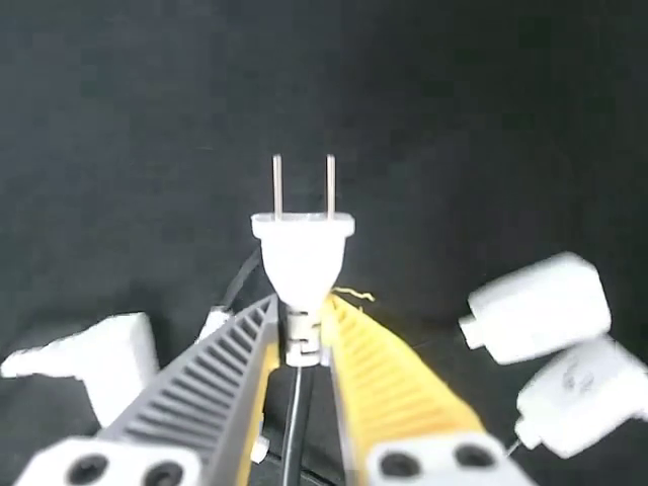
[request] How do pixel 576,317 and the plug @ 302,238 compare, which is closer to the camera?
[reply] the plug @ 302,238
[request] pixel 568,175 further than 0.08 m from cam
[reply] yes
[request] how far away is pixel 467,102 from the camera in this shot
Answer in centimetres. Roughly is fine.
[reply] about 19 cm
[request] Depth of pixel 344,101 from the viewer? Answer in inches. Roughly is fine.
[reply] about 7 in
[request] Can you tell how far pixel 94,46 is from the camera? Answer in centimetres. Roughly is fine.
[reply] about 19 cm
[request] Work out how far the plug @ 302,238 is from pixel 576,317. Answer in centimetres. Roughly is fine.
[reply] about 12 cm
